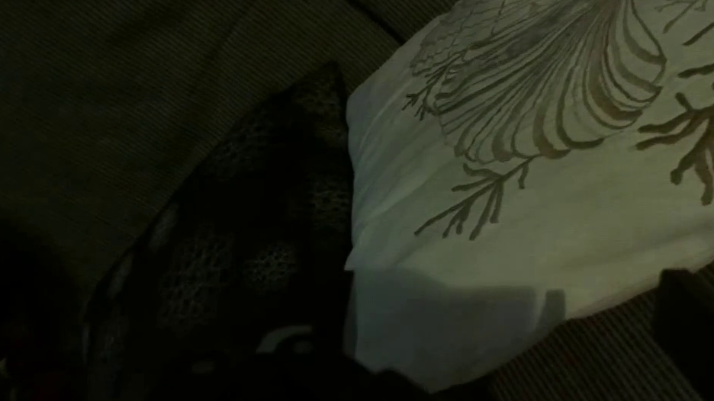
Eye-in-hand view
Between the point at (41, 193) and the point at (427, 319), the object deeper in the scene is the point at (41, 193).
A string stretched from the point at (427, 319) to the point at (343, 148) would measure 304 millimetres.
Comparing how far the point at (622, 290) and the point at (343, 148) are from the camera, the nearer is the point at (622, 290).
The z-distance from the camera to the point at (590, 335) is 373 millimetres.
